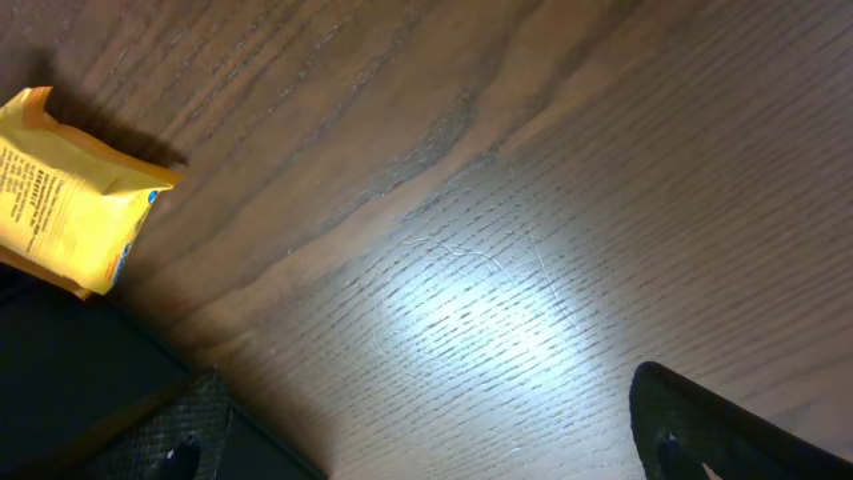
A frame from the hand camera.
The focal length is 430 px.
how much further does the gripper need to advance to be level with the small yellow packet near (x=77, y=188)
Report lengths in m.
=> 0.071
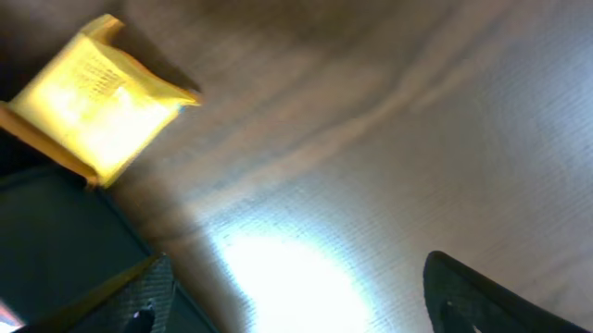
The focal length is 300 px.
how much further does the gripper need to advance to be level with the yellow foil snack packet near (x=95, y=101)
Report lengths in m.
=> 0.068
